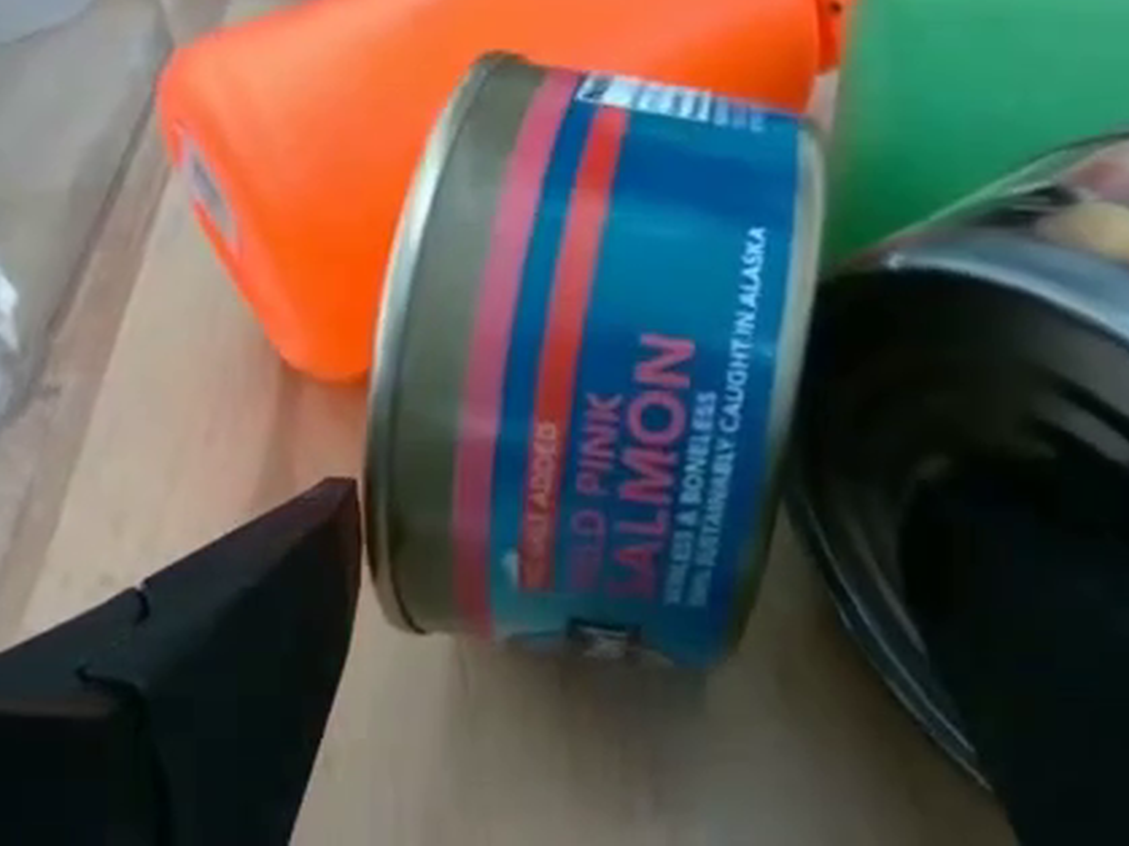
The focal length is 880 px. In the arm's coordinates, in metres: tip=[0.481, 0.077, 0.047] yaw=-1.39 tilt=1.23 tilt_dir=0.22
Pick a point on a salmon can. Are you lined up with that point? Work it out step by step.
Salmon can: at (580, 386)
Where the gripper would land, going straight down: (628, 516)
Gap right in the image ≈ -0.004 m
Gap up in the image ≈ -0.003 m
Image right, in the arm's axes = (cos(yaw), sin(yaw)) = (cos(-1.39), sin(-1.39)) = (0.180, -0.984)
Image up, in the arm's axes = (-sin(yaw), cos(yaw)) = (0.984, 0.180)
Move = gap right * image right + gap up * image up = -0.004 * (0.180, -0.984) + (-0.003) * (0.984, 0.180) = (-0.004, 0.003) m
Target = tip + move = (0.481, 0.077) + (-0.004, 0.003) = (0.477, 0.080) m
Length of the move = sqrt((-0.004)^2 + 0.003^2) = 0.005 m
Lined up (within 0.02 m)? 0.005 < 0.02, so yes
